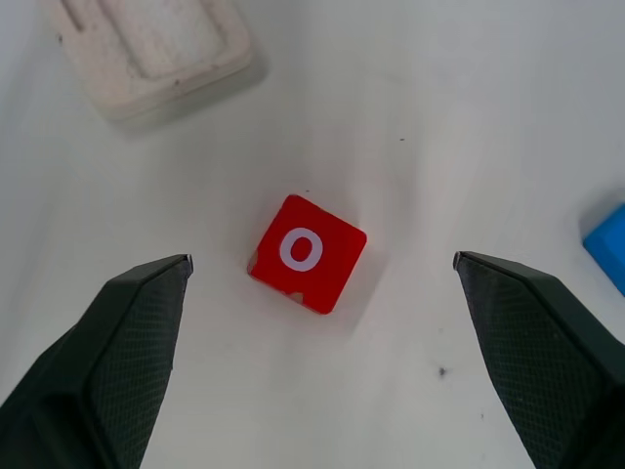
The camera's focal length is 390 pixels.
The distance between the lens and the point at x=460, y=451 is 150 millimetres.
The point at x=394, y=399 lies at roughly 151 millimetres from the camera.
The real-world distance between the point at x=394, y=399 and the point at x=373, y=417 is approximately 11 millimetres.
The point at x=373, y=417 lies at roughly 148 millimetres from the camera.
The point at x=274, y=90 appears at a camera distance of 162 millimetres.
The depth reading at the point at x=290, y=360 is 145 millimetres.
